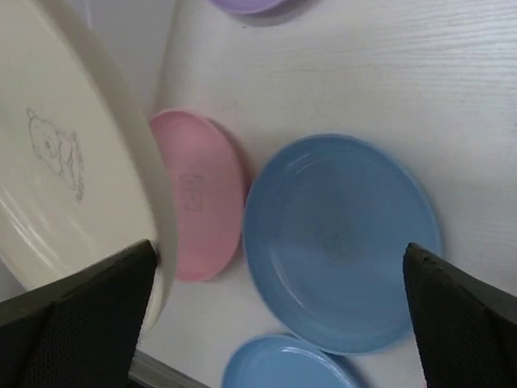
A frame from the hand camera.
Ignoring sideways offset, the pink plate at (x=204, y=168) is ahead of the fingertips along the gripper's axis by 25cm.
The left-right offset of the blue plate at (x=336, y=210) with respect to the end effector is 4cm right.
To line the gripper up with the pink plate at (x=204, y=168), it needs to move 10cm left.
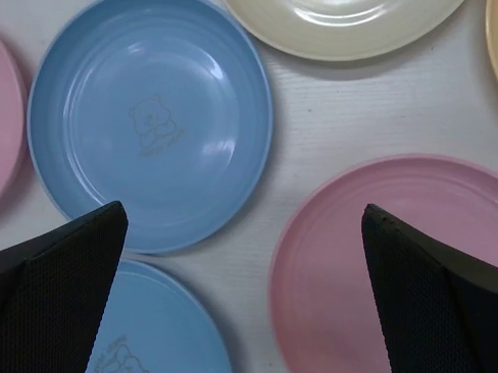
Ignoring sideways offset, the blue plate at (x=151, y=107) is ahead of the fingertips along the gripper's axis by 16cm.
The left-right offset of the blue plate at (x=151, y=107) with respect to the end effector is 8cm left.
